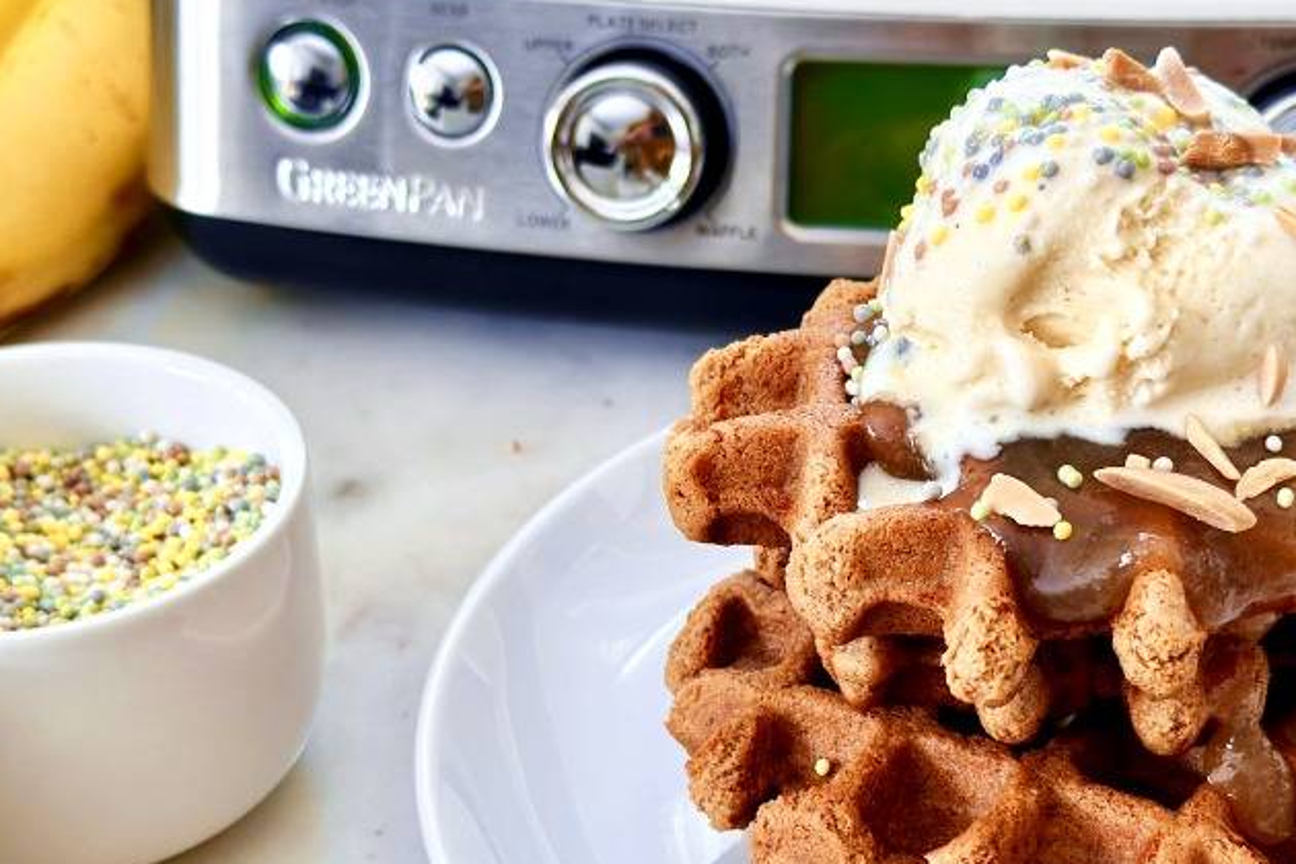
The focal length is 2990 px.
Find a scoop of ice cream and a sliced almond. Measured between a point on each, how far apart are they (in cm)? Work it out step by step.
Scoop of ice cream: pixel (1109, 268), depth ≈ 40.1 cm
Sliced almond: pixel (1179, 494), depth ≈ 38.7 cm
Gap in the image plane ≈ 3.2 cm
Depth gap = 40.1 - 38.7 = 1.4 cm
Distance = sqrt(gap in the image plane^2 + depth gap^2) = sqrt(3.2^2 + 1.4^2) = 3.5 cm
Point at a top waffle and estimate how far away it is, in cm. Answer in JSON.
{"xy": [1177, 572], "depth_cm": 38.4}
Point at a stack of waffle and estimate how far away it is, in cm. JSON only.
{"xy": [1128, 733], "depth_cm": 42.4}
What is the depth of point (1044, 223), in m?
0.398
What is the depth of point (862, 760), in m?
0.415
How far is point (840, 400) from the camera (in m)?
0.422
